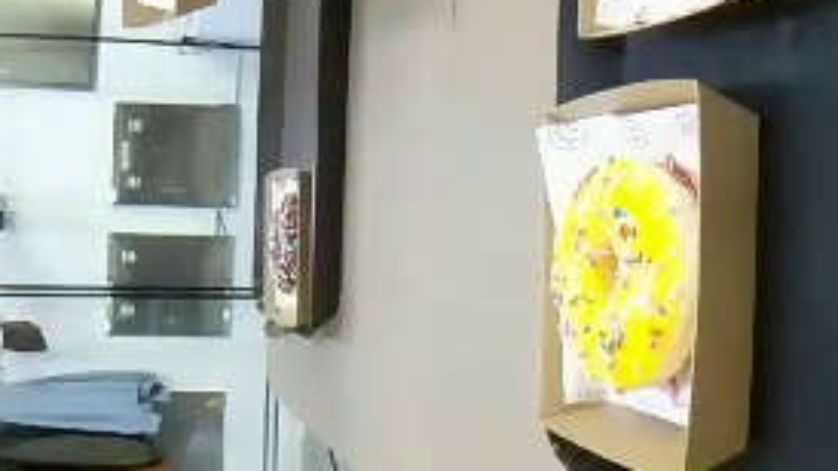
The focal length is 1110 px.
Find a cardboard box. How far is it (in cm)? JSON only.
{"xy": [671, 451], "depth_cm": 39.2}
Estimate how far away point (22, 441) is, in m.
4.121
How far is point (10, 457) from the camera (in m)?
4.101
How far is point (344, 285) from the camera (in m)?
0.963
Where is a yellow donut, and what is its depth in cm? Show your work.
Location: (622, 249)
Endpoints: (623, 160), (623, 386)
Size in pixels = 386 - 160 = 226 px
Real size ≈ 8.7 cm
Distance = focal length · real size / size in pixels = 1110 · 8.7 / 226 = 42.7 cm
